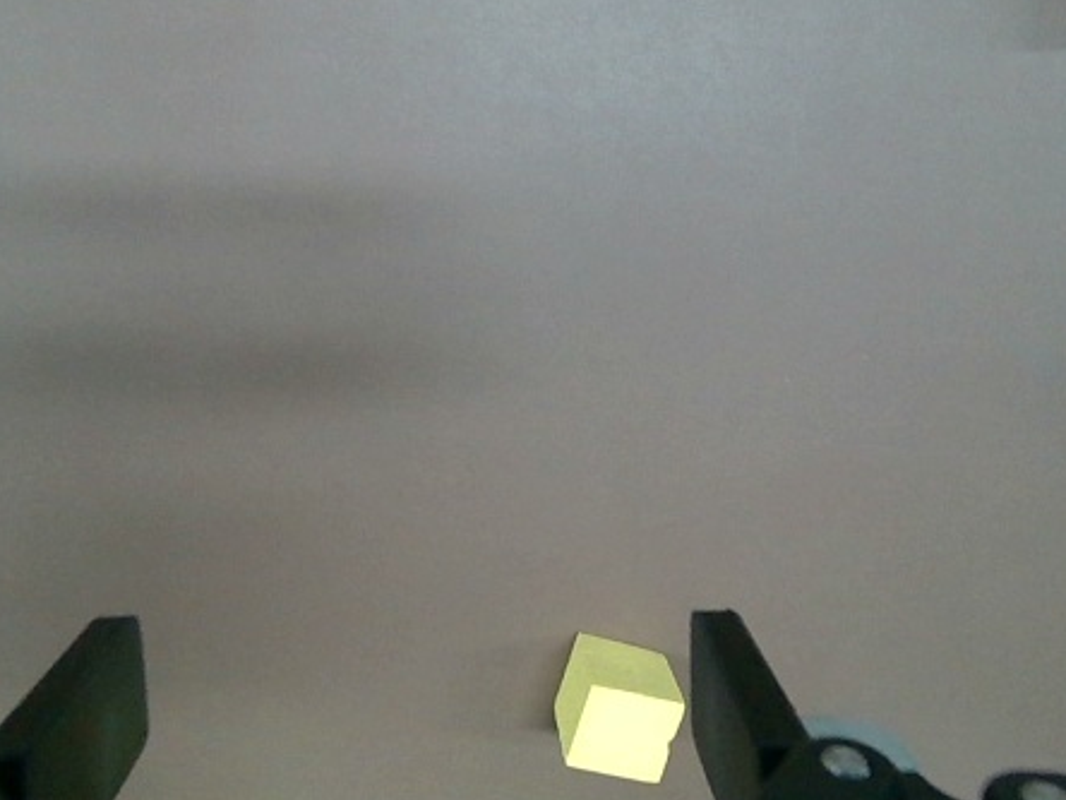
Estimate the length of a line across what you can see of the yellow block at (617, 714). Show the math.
Physical span: about 8.0 cm
Edge pixels: (603, 772), (634, 646)
Span in pixels = sqrt((634 - 603)^2 + (772 - 646)^2) = 130 px
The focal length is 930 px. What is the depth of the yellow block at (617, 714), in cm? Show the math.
Depth = focal length * physical span / span in pixels = 930 * 8.0 / 130 = 57.2 cm
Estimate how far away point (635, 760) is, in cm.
57.8
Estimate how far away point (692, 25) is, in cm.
54.8
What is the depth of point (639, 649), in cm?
62.8
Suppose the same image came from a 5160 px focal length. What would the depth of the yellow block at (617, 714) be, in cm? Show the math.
Depth = focal length * physical span / span in pixels = 5160 * 8.0 / 130 = 317.5 cm
